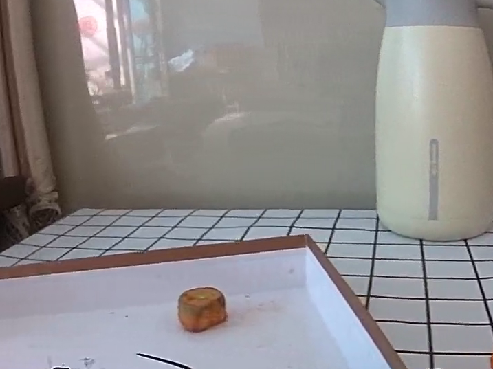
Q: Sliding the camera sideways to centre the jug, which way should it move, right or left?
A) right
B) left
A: A
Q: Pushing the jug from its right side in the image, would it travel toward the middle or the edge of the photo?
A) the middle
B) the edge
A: A
